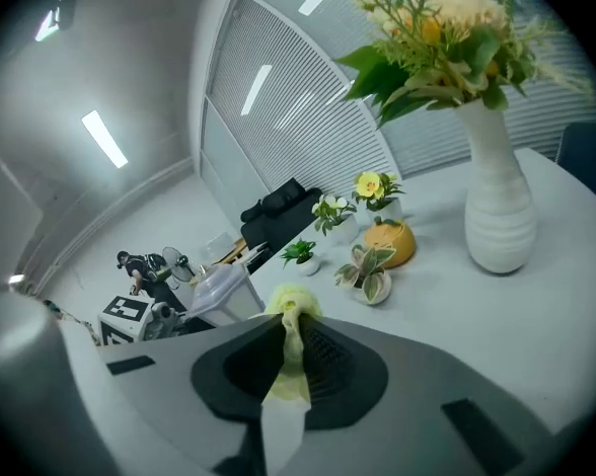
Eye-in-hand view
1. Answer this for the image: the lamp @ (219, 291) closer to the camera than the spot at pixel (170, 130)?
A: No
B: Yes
B
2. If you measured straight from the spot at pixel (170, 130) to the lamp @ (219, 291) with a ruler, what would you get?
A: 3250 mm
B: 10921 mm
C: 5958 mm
A
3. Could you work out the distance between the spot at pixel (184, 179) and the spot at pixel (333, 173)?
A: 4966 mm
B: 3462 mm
B
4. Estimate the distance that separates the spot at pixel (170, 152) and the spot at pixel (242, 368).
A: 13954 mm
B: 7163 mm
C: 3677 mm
C
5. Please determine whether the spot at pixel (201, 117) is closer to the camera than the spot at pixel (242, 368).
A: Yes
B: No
B
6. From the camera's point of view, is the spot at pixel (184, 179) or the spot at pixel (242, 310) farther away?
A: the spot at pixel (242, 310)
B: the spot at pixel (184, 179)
B
